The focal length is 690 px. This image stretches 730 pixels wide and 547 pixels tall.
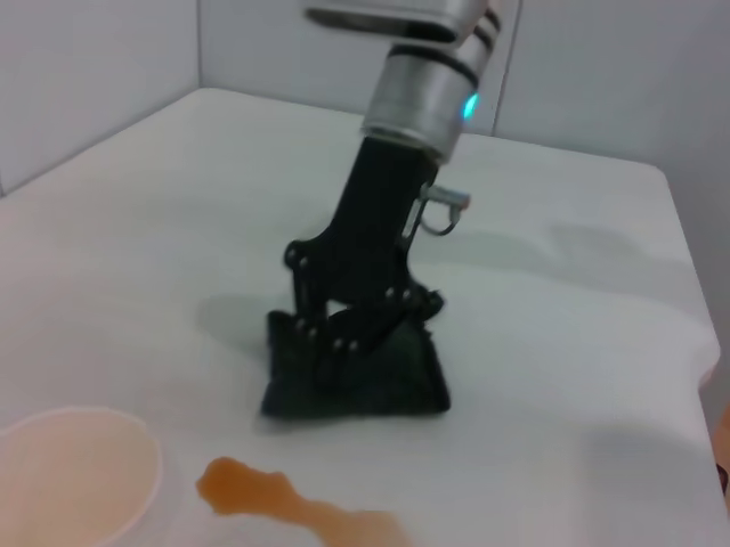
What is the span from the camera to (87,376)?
0.428 metres

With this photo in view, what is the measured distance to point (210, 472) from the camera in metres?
0.374

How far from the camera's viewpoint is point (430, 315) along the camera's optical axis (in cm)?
49.5

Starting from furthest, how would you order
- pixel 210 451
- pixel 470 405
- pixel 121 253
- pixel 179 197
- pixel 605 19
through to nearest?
1. pixel 605 19
2. pixel 179 197
3. pixel 121 253
4. pixel 470 405
5. pixel 210 451

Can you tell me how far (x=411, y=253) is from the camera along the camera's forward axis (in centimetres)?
60.3

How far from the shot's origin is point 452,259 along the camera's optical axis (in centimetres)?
60.2

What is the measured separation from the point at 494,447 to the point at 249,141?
1.615 feet

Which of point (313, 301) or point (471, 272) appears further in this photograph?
point (471, 272)

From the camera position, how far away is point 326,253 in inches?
16.42

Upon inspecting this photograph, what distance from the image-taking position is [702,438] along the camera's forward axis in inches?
17.30

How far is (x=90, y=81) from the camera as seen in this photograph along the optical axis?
27.61 inches

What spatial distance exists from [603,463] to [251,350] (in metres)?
0.230

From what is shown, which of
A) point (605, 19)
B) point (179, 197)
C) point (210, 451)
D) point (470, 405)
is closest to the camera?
point (210, 451)

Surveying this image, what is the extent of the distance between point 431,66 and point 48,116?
416mm

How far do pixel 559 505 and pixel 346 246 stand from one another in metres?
0.187

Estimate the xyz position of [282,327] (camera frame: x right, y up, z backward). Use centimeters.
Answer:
(-4.8, -3.3, -44.3)

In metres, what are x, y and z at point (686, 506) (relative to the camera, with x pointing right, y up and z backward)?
(0.182, -0.128, -0.389)

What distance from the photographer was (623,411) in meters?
0.452

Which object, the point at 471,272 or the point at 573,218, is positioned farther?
the point at 573,218

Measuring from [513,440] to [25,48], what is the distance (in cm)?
51.4

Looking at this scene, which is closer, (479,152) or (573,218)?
(573,218)

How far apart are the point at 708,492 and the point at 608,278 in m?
0.236

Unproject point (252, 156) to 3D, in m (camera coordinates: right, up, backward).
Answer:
(-0.113, 0.129, -0.749)
